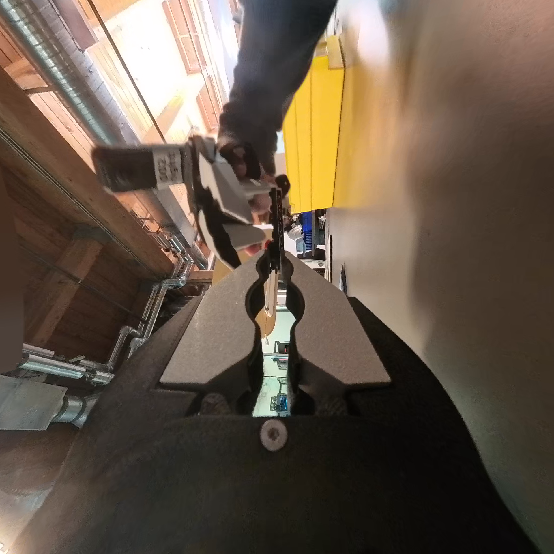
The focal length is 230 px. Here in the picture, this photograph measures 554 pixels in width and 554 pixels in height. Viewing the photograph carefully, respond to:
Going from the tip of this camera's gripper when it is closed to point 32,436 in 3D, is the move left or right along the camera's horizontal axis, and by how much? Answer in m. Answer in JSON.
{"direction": "left", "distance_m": 2.327}

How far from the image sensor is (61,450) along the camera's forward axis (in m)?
2.467

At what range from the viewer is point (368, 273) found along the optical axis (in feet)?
0.673

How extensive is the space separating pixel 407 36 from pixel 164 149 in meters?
0.218

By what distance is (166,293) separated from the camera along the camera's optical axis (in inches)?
148.81

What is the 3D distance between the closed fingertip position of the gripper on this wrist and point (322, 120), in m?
0.379

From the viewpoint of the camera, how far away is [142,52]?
3621 mm

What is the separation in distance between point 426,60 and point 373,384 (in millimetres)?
137

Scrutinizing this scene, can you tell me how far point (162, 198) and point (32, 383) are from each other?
2158mm

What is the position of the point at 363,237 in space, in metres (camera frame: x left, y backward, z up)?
(-0.085, -0.227, 0.039)

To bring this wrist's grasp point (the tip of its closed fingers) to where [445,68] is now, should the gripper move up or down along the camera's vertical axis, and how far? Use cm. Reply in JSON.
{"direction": "up", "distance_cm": 6.4}

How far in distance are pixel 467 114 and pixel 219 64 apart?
21.332 feet

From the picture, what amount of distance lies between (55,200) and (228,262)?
10.374 ft

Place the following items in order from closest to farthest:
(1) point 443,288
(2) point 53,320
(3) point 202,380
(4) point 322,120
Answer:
(3) point 202,380 < (1) point 443,288 < (4) point 322,120 < (2) point 53,320

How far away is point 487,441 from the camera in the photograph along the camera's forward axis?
0.213 feet

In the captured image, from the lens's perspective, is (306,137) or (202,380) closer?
(202,380)

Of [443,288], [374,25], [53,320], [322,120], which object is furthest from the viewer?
[53,320]

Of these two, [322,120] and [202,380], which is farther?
[322,120]

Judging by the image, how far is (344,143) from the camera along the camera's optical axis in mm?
370

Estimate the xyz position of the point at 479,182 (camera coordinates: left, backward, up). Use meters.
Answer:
(-0.060, -0.069, 0.028)

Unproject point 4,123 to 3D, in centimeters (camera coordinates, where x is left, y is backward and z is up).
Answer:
(199.2, -169.9, 112.1)

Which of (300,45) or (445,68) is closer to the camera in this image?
(445,68)

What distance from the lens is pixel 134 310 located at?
344.5cm

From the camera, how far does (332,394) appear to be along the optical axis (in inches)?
2.57

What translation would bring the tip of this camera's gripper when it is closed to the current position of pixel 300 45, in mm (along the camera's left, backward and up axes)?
(-22, -68, 204)

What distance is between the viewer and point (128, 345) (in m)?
2.999

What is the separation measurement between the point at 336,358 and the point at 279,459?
32 millimetres
